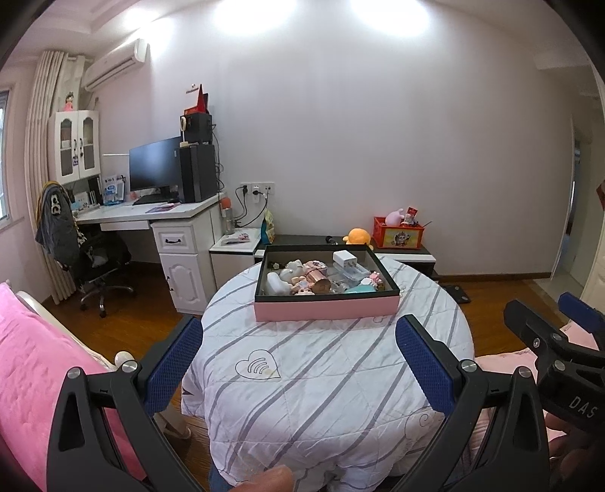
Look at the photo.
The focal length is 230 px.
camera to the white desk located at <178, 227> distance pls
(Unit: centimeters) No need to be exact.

The camera is 120cm from the white desk located at <178, 227>.

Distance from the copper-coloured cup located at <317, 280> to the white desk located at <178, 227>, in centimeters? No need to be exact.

Straight line: 103cm.

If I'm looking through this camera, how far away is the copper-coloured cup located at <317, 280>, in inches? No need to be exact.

I'd estimate 19in.

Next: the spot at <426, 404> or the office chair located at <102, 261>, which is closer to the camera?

The spot at <426, 404>, it seems.

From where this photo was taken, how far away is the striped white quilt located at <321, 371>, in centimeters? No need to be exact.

About 32cm.

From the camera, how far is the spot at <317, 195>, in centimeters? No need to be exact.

Close to 162cm.

